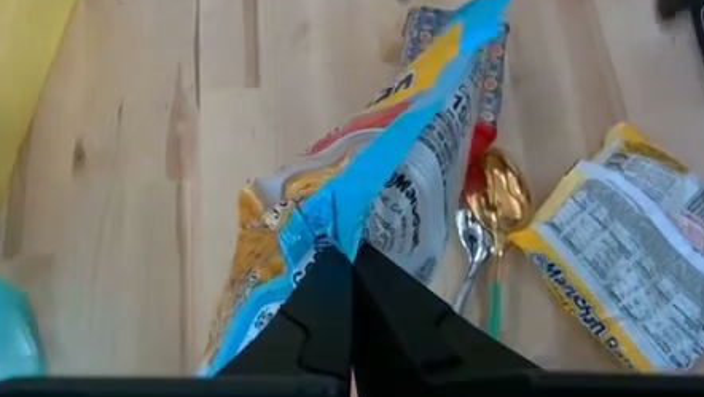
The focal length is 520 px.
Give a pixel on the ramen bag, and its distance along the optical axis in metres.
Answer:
(381, 171), 0.112 metres

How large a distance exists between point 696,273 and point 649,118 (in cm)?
12.1

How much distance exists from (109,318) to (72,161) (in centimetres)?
11.0

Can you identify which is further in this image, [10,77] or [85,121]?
[85,121]

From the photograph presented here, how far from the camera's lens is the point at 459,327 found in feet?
0.236

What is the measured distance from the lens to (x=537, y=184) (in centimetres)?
36.0

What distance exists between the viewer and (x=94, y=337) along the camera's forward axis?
1.027 ft

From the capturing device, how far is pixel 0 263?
1.040 feet

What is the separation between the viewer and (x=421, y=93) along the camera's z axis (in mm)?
132

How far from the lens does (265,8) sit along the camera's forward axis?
1.224ft

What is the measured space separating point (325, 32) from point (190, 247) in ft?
0.594

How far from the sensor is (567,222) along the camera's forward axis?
31.8 cm

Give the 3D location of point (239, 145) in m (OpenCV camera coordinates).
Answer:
(-0.078, -0.036, 0.348)

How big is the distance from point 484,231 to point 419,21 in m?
0.139

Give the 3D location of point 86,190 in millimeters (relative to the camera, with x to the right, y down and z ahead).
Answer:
(-180, -5, 332)

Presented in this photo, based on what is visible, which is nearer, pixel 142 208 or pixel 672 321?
pixel 672 321

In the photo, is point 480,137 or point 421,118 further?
point 480,137

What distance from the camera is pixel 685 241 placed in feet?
1.021
